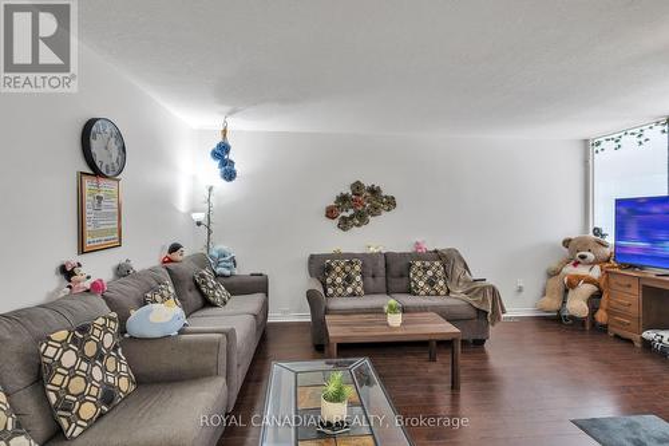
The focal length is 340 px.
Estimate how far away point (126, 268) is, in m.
2.648
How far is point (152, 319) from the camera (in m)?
1.986
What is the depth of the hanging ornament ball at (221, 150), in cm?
401.2
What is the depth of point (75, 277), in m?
2.047
